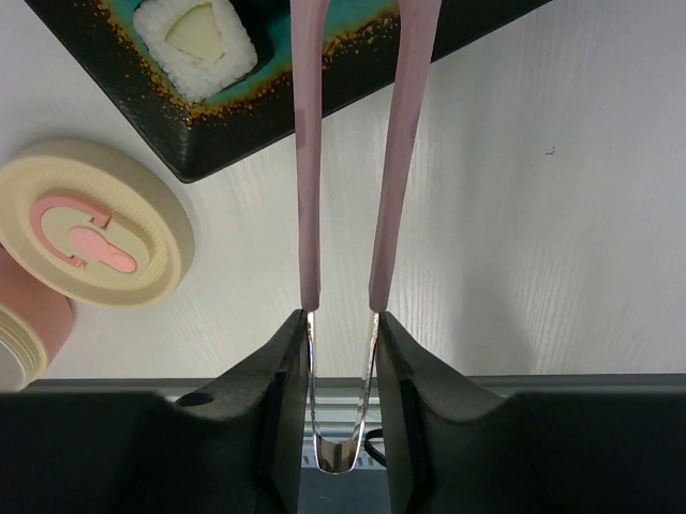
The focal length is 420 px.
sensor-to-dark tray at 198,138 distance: 20.3 cm
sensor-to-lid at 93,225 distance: 24.4 cm
